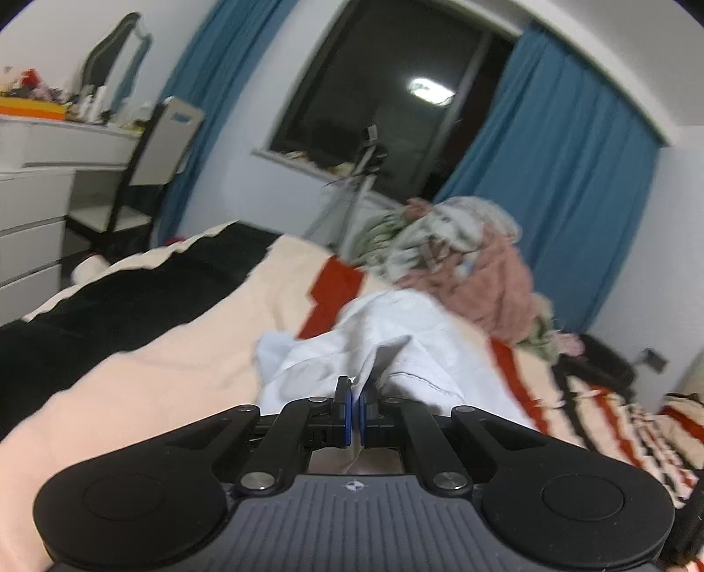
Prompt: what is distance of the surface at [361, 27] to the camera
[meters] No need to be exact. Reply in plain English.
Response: About 1.4 m from the camera.

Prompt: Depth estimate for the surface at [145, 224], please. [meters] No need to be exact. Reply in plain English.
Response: 1.2 m or so.

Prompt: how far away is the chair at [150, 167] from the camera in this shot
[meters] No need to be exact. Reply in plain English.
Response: 1.0 m from the camera.

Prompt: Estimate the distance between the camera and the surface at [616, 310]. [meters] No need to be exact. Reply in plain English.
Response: Approximately 1.7 m.

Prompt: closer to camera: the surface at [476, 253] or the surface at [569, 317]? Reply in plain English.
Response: the surface at [476, 253]

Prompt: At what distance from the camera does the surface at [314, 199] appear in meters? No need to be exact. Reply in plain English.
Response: It's about 1.7 m away.

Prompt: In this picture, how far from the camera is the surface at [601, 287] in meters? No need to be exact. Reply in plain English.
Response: I'd say 1.8 m.

